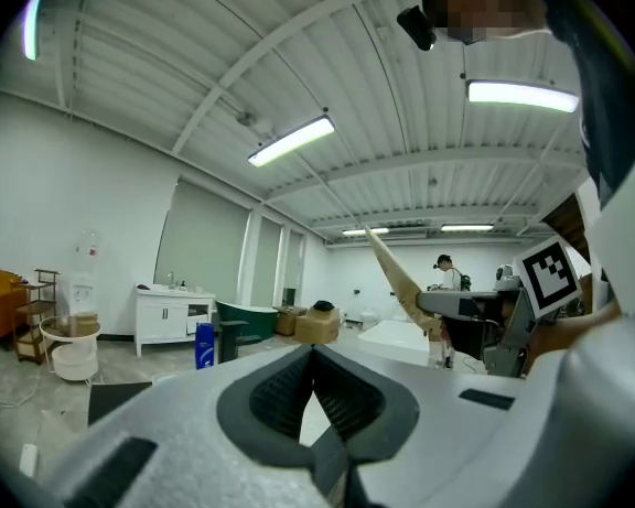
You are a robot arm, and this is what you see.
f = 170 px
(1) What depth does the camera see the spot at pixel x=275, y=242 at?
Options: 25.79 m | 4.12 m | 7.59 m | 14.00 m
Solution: 4.12 m
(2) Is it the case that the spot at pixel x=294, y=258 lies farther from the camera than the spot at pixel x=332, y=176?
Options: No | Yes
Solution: Yes
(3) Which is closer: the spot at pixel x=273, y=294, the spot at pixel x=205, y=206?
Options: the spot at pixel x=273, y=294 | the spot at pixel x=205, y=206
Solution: the spot at pixel x=205, y=206
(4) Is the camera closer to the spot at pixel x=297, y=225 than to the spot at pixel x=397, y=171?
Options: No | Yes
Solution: No
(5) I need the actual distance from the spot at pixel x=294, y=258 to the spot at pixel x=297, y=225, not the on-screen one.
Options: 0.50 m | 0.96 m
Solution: 0.96 m
